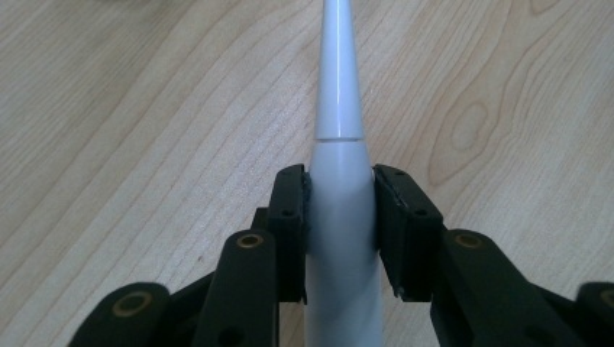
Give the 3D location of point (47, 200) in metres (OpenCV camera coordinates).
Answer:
(-0.105, 0.011, 0.126)

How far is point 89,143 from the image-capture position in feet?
0.424

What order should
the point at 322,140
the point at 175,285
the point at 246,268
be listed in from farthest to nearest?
the point at 175,285, the point at 322,140, the point at 246,268

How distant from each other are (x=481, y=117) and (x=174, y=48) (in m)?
0.139

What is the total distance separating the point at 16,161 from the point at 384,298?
0.160 meters

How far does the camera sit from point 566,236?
13.7 cm

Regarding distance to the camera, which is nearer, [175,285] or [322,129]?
[322,129]

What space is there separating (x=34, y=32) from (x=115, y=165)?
0.222 feet

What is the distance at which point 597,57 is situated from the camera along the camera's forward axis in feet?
0.483

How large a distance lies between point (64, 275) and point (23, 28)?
4.14 inches

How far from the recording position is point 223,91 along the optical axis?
0.135m

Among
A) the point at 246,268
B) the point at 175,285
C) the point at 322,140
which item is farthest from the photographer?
the point at 175,285

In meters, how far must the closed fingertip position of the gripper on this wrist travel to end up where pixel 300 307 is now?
0.050

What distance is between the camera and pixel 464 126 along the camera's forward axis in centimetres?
14.0

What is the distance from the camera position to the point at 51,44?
5.21 inches

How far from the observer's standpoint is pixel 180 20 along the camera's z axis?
13.7 centimetres

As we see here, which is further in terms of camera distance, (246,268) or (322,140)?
(322,140)

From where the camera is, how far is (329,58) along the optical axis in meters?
0.091

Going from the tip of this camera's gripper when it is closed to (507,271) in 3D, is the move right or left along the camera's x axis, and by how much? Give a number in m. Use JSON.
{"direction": "right", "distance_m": 0.029}

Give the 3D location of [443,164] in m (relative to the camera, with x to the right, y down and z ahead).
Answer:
(0.060, -0.004, 0.137)

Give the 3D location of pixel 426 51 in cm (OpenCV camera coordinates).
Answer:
(5.4, -5.6, 14.2)

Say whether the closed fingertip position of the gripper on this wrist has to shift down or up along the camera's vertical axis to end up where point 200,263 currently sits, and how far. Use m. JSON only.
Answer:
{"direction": "down", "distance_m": 0.029}

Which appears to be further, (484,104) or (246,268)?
(484,104)

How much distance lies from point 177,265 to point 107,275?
1.08 inches

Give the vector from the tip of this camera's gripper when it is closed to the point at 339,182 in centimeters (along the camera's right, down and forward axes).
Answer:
(-0.1, -0.5, -2.5)

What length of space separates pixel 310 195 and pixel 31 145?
12.0 centimetres

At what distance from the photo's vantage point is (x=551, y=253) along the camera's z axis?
13.6 centimetres
